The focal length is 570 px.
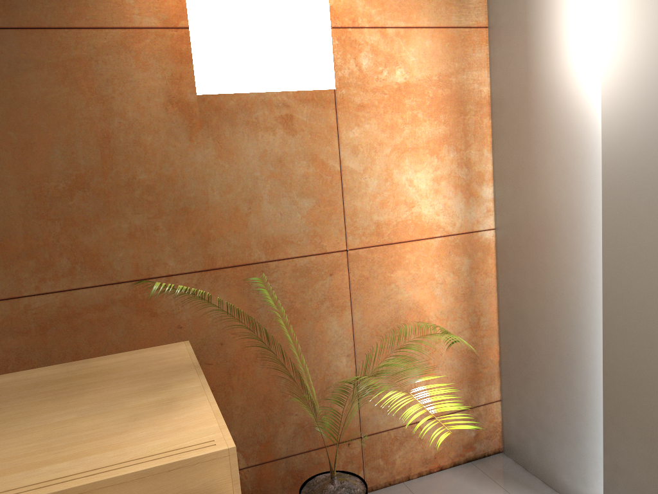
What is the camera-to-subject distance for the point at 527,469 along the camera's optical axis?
9.42ft

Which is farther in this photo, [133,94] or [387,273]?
[387,273]

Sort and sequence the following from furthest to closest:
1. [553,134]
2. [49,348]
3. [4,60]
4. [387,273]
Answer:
1. [387,273]
2. [553,134]
3. [49,348]
4. [4,60]

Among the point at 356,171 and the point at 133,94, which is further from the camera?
the point at 356,171

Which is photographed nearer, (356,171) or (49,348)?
(49,348)

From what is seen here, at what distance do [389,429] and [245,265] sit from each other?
43.5 inches

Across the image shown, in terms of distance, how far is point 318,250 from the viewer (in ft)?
8.37

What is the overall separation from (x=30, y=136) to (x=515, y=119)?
2.03 metres

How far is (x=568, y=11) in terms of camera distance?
88.3 inches

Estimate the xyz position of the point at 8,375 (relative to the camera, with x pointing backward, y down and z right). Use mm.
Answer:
(-2142, 484, -1207)

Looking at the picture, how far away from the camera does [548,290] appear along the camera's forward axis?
8.39 feet

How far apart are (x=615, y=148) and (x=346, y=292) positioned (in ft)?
4.10

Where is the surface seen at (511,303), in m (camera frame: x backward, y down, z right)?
(-2.82, 0.28, 0.90)

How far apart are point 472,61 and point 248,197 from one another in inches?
49.6

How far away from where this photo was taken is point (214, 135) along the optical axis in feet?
7.66

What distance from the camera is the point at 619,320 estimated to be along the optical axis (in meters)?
2.05

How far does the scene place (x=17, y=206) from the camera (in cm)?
211

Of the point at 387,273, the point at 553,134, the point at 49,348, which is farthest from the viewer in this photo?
the point at 387,273

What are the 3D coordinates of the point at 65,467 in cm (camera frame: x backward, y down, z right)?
(-143, 55, -66)

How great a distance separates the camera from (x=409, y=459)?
2859 mm

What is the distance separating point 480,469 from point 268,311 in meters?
1.41

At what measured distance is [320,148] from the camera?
8.20ft

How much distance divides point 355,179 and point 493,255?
856 mm
